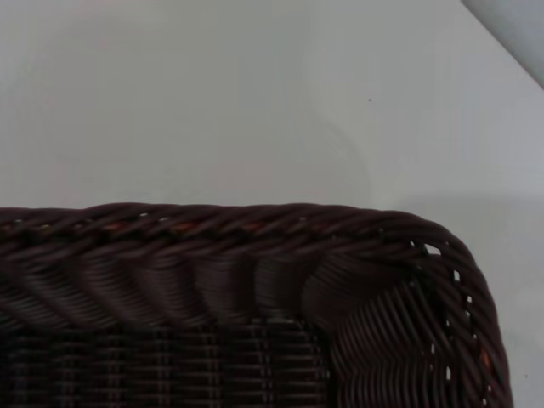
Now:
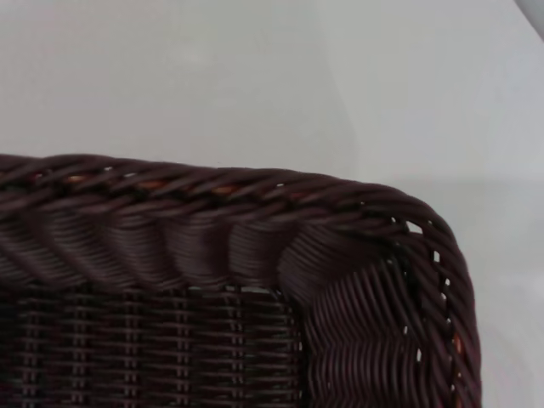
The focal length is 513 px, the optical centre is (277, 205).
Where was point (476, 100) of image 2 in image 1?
[440, 110]
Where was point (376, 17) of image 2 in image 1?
[336, 41]
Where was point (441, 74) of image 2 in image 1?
[404, 88]
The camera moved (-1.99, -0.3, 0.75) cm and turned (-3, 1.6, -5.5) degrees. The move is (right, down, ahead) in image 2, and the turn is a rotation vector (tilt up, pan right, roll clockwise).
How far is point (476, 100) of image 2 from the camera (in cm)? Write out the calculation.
In image 1: (440, 110)
Lens distortion: small
Without the rotation = (440, 110) rotated by (3, -1.6, 5.5) degrees = (436, 98)
Parallax in x = 436 - 476 = -40 px
Pixels from centre = 436 - 277 = 159 px
Depth = (focal length * move right - pixels from centre * move ahead) / parallax = (513 * (-1.99) - 159 * 0.75) / (-40) = (-1020.87 - 119.25) / (-40) = -1140.12 / (-40) = 28.5 cm
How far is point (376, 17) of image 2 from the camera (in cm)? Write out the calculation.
In image 1: (336, 41)
Lens distortion: small
Without the rotation = (336, 41) rotated by (3, -1.6, 5.5) degrees = (339, 17)
Parallax in x = 339 - 376 = -37 px
Pixels from centre = 339 - 277 = 62 px
Depth = (focal length * move right - pixels from centre * move ahead) / parallax = (513 * (-1.99) - 62 * 0.75) / (-37) = (-1020.87 - 46.5) / (-37) = -1067.37 / (-37) = 28.8 cm
